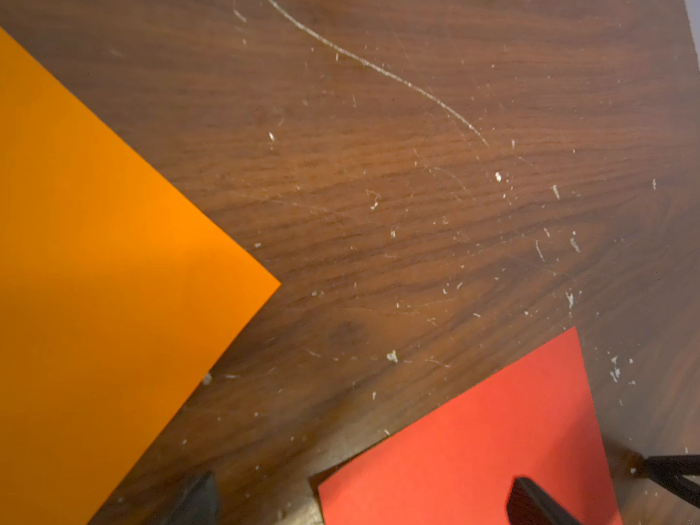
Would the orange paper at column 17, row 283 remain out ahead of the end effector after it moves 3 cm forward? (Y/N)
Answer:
N
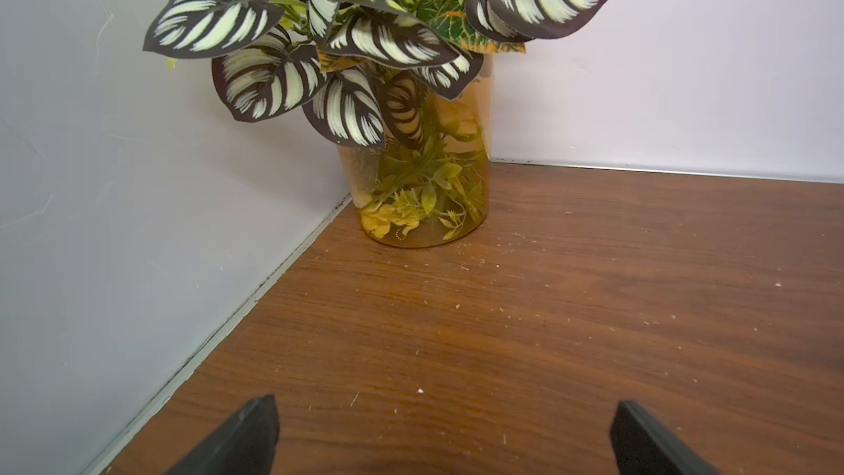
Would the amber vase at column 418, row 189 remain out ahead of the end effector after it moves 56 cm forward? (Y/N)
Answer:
N
